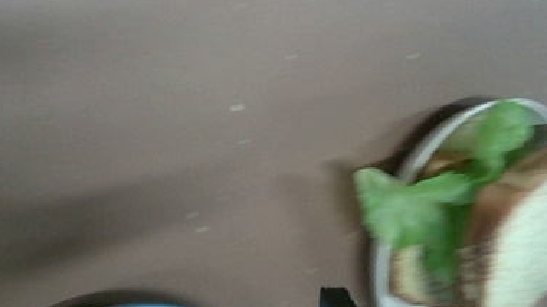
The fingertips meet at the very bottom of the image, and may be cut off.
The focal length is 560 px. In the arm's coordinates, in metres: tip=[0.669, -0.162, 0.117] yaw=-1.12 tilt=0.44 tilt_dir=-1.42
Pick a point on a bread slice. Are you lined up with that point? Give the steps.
Bread slice: at (524, 239)
Where the gripper would land: (64, 165)
Offset right in the image ≈ 0.260 m
Offset up in the image ≈ -0.070 m
Image right, in the arm's axes = (cos(yaw), sin(yaw)) = (cos(-1.12), sin(-1.12)) = (0.436, -0.900)
Image up, in the arm's axes = (-sin(yaw), cos(yaw)) = (0.900, 0.436)
Move = offset right × image right + offset up × image up = 0.260 × (0.436, -0.900) + (-0.070) × (0.900, 0.436) = (0.050, -0.265) m
Target = tip + move = (0.669, -0.162) + (0.050, -0.265) = (0.719, -0.427) m
Length of the move = √(0.050² + (-0.265)²) = 0.270 m
Lined up (within 0.02 m)? 0.270 ≥ 0.02, so no
